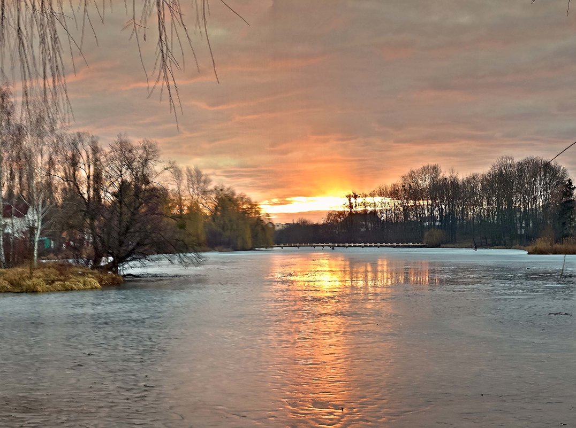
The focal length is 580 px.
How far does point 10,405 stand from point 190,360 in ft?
9.91

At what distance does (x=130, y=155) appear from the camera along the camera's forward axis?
97.8ft

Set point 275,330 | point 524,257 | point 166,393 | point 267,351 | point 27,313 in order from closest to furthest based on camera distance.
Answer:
1. point 166,393
2. point 267,351
3. point 275,330
4. point 27,313
5. point 524,257

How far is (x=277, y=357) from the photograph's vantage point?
377 inches

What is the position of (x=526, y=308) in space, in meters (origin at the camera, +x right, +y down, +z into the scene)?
(6.49, 2.57, 15.66)

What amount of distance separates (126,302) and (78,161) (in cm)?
1302

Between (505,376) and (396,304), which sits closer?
(505,376)

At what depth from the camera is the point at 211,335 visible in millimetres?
11938

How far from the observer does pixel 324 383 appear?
7793 mm

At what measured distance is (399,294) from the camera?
66.5 feet

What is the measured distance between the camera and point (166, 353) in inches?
392

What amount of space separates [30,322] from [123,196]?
16509 mm

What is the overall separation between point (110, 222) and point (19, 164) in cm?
881

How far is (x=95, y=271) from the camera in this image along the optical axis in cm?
2859

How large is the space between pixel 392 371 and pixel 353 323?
5.12m

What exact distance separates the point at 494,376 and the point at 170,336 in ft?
21.5

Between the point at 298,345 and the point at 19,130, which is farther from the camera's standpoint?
the point at 19,130

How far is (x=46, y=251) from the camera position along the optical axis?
38.8m

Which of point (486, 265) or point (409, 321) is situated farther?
point (486, 265)

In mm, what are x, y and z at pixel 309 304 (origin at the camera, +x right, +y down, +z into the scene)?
(650, 2779, 17672)

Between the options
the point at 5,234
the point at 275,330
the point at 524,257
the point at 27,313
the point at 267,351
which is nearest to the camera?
the point at 267,351

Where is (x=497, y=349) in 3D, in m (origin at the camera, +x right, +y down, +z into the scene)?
(3.60, 2.32, 9.87)

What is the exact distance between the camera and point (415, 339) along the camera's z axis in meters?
11.0
